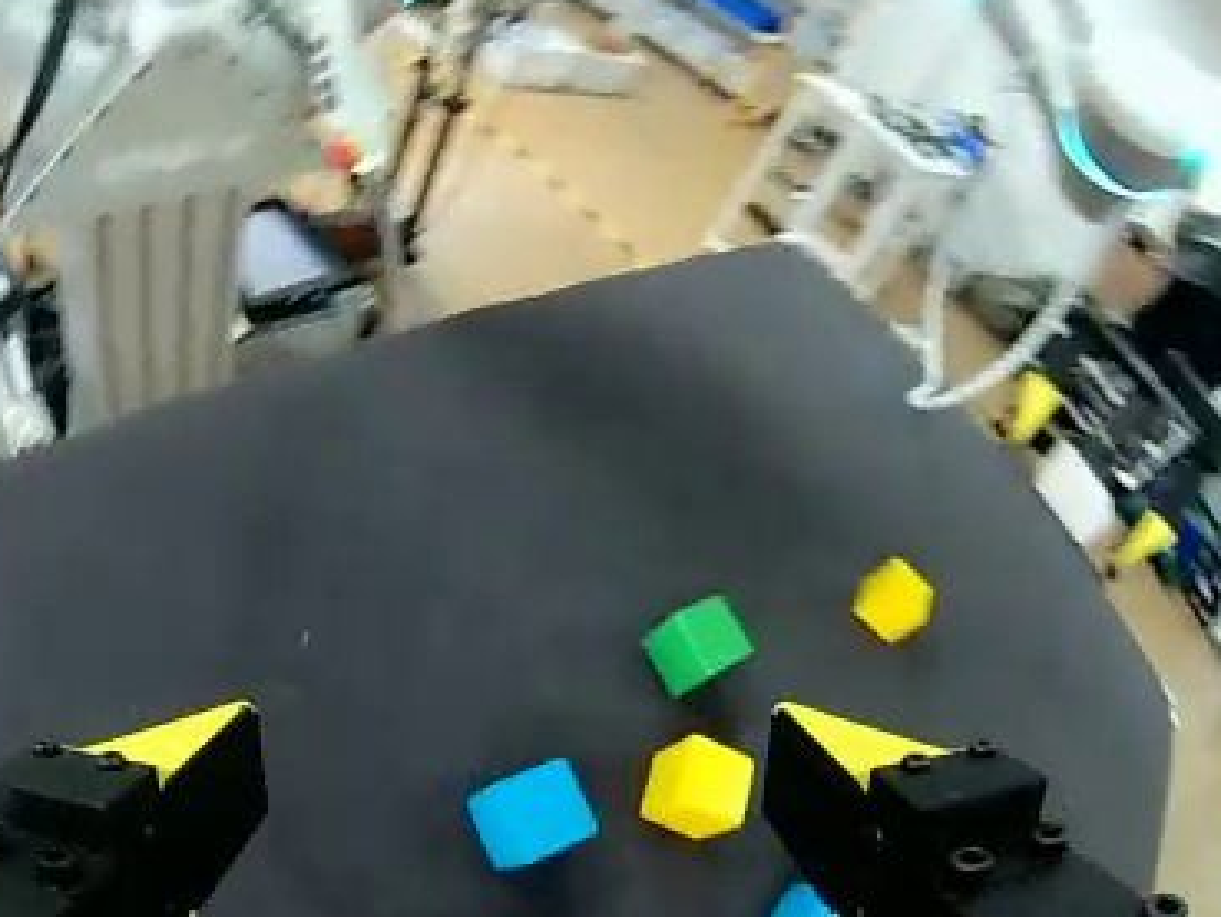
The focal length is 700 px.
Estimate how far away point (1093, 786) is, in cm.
36.1
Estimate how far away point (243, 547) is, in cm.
25.9
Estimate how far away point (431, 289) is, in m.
1.64
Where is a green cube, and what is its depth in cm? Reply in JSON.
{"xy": [699, 640], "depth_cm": 28.0}
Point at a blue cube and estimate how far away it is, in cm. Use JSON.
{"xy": [531, 816], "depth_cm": 20.9}
